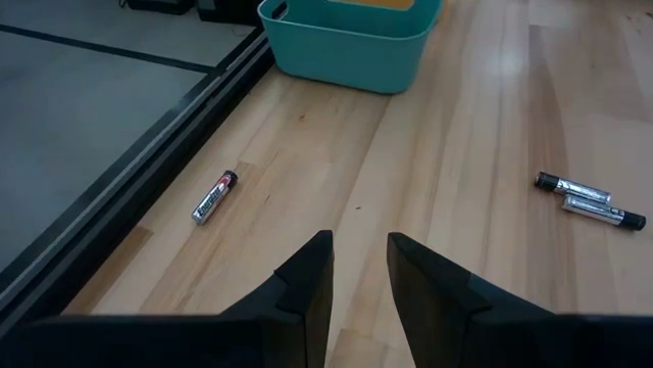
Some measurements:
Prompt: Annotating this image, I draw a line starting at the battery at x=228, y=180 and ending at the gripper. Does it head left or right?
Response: Right

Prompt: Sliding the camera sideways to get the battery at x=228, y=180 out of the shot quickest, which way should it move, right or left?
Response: Right

